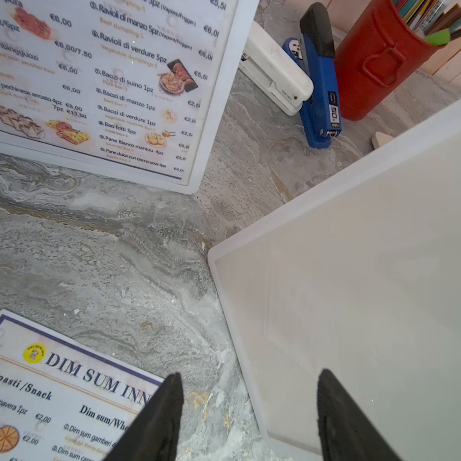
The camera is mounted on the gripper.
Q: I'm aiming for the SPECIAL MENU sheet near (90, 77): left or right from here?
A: Going by the photo, left.
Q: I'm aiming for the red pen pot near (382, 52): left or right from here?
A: Going by the photo, right.
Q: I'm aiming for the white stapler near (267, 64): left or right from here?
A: Going by the photo, right.
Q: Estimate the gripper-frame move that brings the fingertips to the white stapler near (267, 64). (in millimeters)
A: Move 21mm right, 118mm up and 278mm forward.
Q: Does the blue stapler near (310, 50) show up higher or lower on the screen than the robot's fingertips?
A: The blue stapler near (310, 50) is higher in the photo.
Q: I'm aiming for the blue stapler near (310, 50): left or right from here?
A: Going by the photo, right.
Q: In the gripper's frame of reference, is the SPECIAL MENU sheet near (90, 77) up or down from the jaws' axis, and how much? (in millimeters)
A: Shift 98mm up.
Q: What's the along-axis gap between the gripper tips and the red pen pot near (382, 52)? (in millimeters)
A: 270mm forward.
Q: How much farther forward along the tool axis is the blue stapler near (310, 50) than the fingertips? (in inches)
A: Approximately 12.0in.
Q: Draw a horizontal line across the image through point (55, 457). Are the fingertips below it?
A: No.
